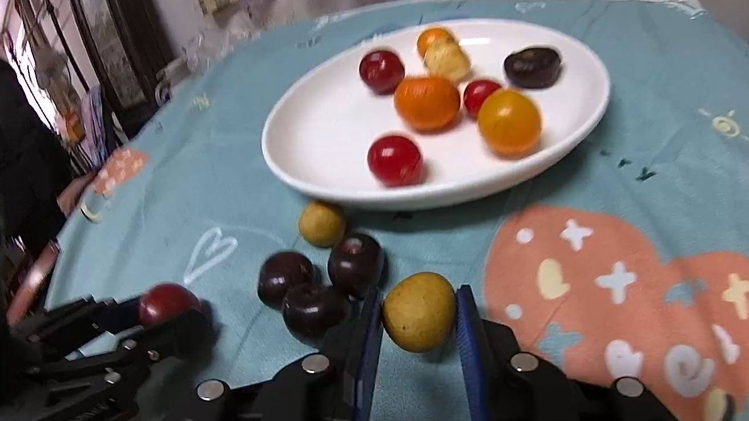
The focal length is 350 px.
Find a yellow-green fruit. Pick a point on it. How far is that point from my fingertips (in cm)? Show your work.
Where the fingertips would meet: pixel (423, 304), depth ~ 12.9 cm
Yellow-green fruit: pixel (419, 319), depth ~ 10.9 cm
Ahead = object depth - fingertip depth = 10.9 - 12.9 = -2.0 cm
Right of the fingertips ~ -0.1 cm
Down from the fingertips ~ -0.1 cm
Straight-line distance = sqrt(ahead**2 + right**2 + down**2) = sqrt((-2.0)**2 + (-0.1)**2 + (-0.1)**2) = 2.0 cm
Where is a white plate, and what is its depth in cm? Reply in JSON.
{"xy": [322, 133], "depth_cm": 27.2}
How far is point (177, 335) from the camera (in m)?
0.14
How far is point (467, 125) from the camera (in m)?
0.24
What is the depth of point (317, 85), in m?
0.30
